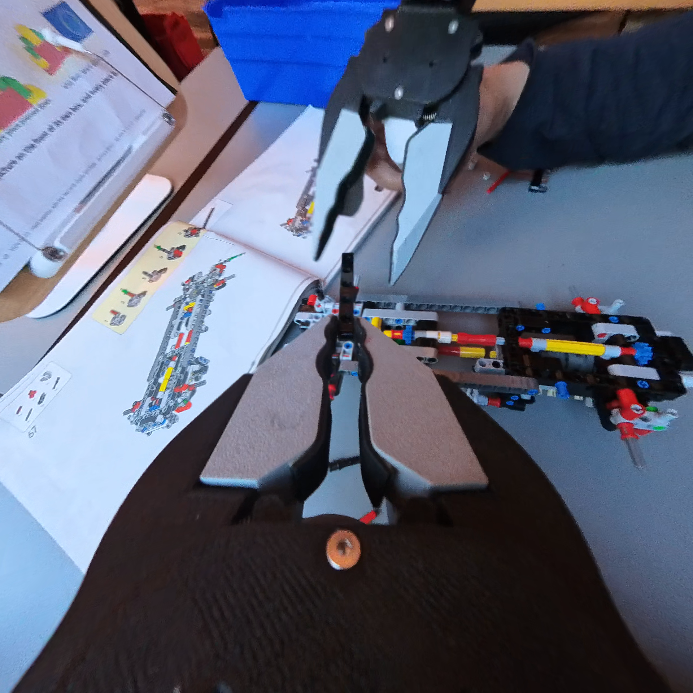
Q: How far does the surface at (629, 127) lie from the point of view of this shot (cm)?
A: approximately 26.7 centimeters
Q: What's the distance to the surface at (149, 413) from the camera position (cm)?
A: approximately 23.2 centimeters
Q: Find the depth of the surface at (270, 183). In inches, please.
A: approximately 13.8 inches
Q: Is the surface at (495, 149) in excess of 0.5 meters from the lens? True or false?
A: false
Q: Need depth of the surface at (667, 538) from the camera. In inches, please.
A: approximately 6.9 inches
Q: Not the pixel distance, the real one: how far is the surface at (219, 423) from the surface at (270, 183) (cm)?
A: approximately 35.4 centimeters
